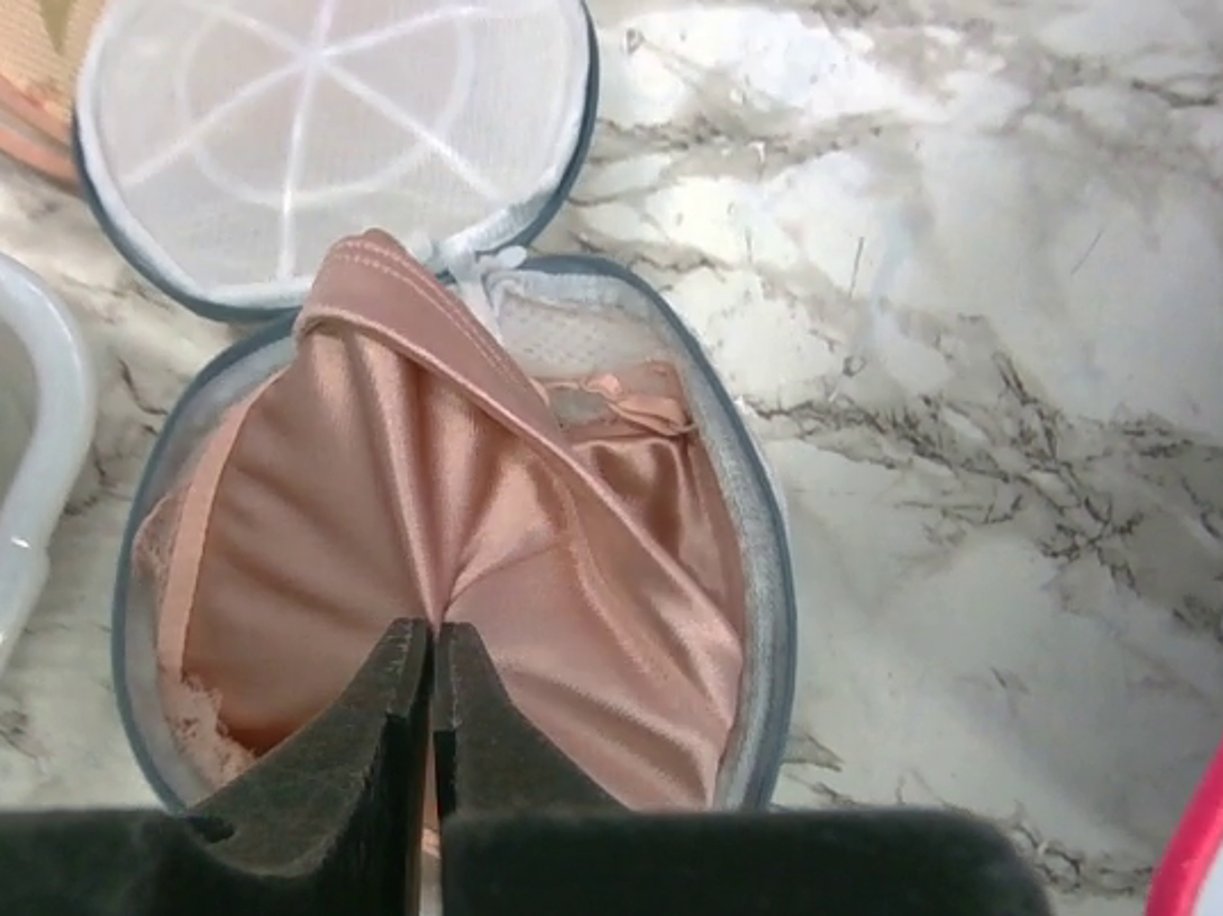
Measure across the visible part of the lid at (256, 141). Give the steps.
Physical size: about 15.2 cm
Endpoints: (76, 141), (586, 141)
Size in pixels = 586 - 76 = 510 px
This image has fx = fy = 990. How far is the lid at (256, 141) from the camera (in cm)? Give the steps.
Distance = focal length * physical size / size in pixels = 990 * 15.2 / 510 = 29.5 cm
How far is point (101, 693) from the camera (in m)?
0.344
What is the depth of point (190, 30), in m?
0.295
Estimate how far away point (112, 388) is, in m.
0.342
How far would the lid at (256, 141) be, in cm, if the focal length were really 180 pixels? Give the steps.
Distance = focal length * physical size / size in pixels = 180 * 15.2 / 510 = 5.4 cm
